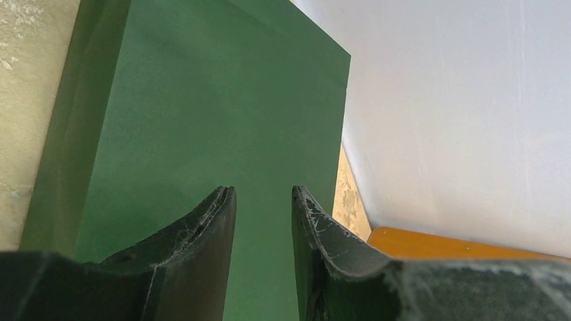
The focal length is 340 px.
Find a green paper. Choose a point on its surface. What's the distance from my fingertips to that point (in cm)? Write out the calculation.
Where the fingertips would meet: at (262, 191), depth ≈ 14.8 cm
Green paper: at (200, 107), depth ≈ 20.6 cm
Ahead = object depth - fingertip depth = 20.6 - 14.8 = 5.8 cm
Right of the fingertips ≈ -4.1 cm
Down from the fingertips ≈ -4.2 cm
Total distance = √(ahead² + right² + down²) = √(5.8² + (-4.1)² + (-4.2)²) = 8.3 cm
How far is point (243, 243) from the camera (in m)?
0.234
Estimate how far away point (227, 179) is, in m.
0.223
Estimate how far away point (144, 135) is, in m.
0.180
